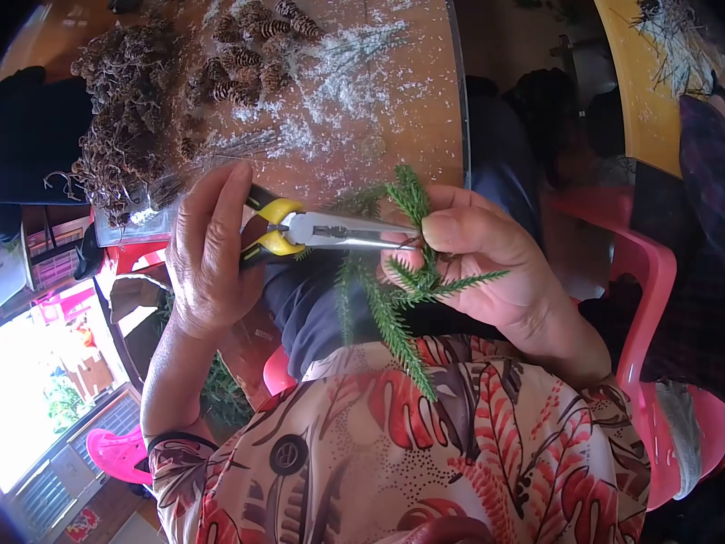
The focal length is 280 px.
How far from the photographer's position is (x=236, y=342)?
0.47 m

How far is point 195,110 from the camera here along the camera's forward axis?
27.7 cm

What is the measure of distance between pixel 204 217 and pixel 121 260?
2.331ft

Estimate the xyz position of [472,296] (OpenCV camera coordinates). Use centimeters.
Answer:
(7.2, 1.5, 17.2)

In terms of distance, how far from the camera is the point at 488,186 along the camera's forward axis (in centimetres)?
33.0

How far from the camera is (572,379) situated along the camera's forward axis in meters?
0.19

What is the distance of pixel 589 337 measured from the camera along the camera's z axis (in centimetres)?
18.6

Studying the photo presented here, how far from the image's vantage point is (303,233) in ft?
0.47

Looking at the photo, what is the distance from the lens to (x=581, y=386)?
189 millimetres

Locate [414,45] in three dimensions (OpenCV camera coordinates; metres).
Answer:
(0.048, -0.217, 0.198)

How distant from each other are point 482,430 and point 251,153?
34.6 centimetres

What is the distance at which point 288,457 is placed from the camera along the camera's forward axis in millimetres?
185

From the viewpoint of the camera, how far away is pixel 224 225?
143 mm

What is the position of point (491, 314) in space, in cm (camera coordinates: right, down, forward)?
(8.5, 2.7, 16.9)

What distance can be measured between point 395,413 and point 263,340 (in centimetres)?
40.4

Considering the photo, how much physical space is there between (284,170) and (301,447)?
26.5cm
